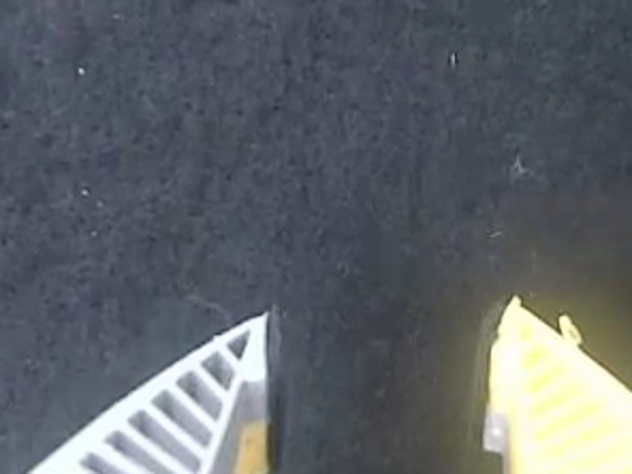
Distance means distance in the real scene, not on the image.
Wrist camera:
- How far are the spot at pixel x=370, y=39 and the spot at pixel x=122, y=174 from each other? Reply in plain English.
- Around 0.047 m.
- How far are the spot at pixel x=569, y=253 and the spot at pixel x=99, y=443 from each other? Reply in plain English.
- Around 0.088 m.
- How far are the spot at pixel x=466, y=421 and the spot at pixel x=33, y=167 from each other? Reply in plain English.
- Around 0.080 m.
- does the spot at pixel x=569, y=253 sit further than 0.4 m away from the lens
True or false?
- False.
- Camera distance of the spot at pixel x=99, y=443? Reply in plain English.
- Maybe 0.102 m.
- What's the depth to the spot at pixel x=466, y=421? Reply in plain English.
- Approximately 0.154 m.
